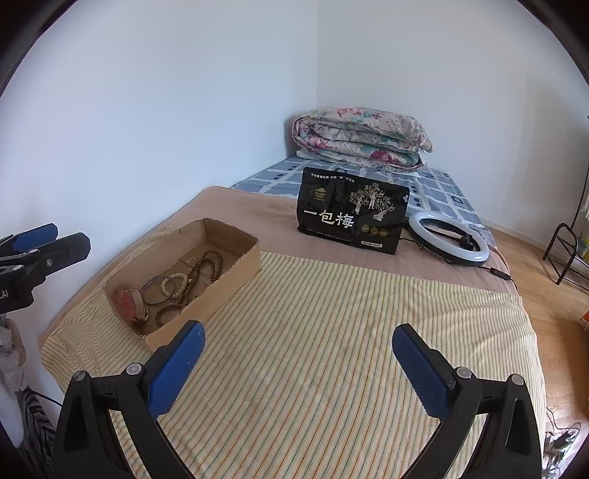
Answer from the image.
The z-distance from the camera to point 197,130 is 59.9 centimeters.
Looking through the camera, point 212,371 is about 25.8 centimeters away.
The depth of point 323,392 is 24.1 centimeters.
